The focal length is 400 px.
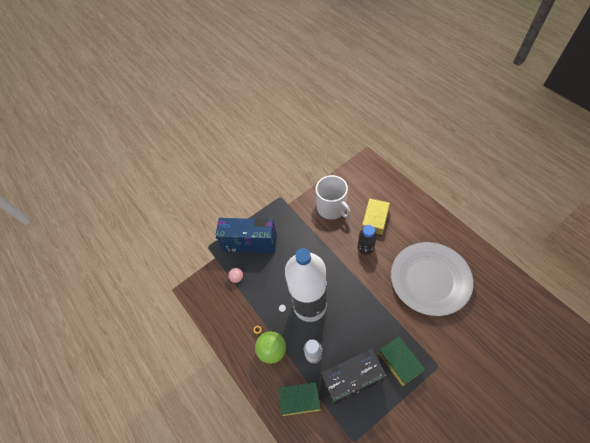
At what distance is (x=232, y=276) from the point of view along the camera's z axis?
1.06 meters

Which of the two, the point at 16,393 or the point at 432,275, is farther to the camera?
the point at 16,393

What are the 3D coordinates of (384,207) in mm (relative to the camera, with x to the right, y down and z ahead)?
(252, -40, 1130)

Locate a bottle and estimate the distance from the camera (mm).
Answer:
(367, 240), 1040 mm

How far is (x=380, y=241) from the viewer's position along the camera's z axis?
112.2 cm

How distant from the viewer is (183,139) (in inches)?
101.08

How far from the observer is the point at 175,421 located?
172.4 centimetres

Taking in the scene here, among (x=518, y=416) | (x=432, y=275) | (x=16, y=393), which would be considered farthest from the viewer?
(x=16, y=393)

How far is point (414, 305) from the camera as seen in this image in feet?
3.30

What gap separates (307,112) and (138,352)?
5.679 ft

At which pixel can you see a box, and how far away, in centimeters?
(246, 235), 105.7 centimeters

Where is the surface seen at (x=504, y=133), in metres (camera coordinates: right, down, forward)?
(1.228, -0.512, 2.384)

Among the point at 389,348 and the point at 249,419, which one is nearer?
the point at 389,348

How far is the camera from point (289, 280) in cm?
82.6

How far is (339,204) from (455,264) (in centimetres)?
34.5

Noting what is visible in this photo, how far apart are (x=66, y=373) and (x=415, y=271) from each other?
1.74 m

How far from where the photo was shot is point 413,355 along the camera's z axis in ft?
3.04

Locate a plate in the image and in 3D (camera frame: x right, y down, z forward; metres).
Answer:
(432, 278), at (0.361, 0.151, 1.051)

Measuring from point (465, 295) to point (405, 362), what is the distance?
240 mm

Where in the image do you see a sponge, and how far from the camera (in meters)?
(299, 398), 0.895 meters

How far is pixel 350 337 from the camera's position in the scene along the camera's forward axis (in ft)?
3.26
